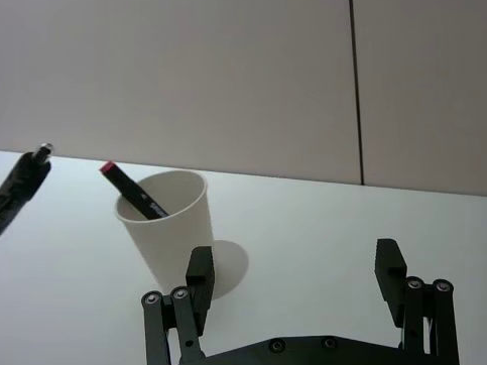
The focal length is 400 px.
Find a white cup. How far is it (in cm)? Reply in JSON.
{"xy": [164, 241], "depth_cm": 39.4}
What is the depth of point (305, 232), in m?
0.519
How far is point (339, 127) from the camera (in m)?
0.562
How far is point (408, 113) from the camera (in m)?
0.517
